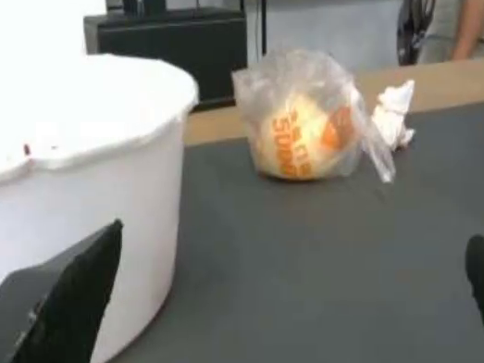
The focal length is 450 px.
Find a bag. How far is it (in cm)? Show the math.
Location: (300, 101)
Edge pixels: (248, 141), (364, 107)
Span in pixels = √((364 − 248)² + (141 − 107)²) = 121 px
Real span ≈ 9.9 cm
Distance from the camera = focal length × real span ÷ span in pixels = 450 × 9.9 ÷ 121 = 36.8 cm
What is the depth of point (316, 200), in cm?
36.7
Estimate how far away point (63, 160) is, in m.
0.159
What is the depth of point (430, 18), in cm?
208.7
